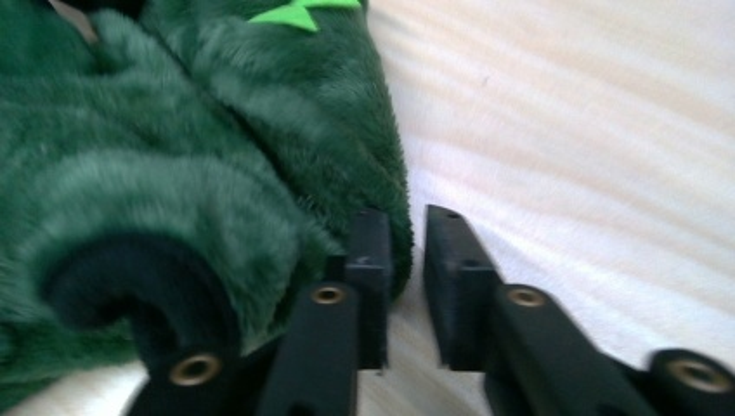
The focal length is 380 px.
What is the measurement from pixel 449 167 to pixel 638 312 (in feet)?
0.233

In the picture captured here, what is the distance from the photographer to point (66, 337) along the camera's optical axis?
84 millimetres

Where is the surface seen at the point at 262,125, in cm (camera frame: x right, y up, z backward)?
(-2.7, 2.2, -10.0)

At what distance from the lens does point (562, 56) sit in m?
0.145

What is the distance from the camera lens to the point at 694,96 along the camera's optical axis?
13.3 cm

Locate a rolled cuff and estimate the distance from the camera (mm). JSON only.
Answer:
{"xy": [130, 278], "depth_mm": 74}

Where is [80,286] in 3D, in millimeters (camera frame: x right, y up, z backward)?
(-55, -15, -72)

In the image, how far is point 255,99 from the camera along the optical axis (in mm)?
101

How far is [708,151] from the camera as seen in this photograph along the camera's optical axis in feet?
0.410

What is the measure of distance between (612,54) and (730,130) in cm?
4.7

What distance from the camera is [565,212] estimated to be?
0.122 metres

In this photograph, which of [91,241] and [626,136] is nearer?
[91,241]

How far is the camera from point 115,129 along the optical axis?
0.092 metres

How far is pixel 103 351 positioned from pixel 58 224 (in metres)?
0.035

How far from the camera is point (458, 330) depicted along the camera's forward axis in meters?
0.075

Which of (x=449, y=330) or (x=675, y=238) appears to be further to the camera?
(x=675, y=238)

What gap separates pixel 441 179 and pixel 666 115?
8.3 cm

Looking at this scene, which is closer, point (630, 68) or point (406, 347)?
point (406, 347)
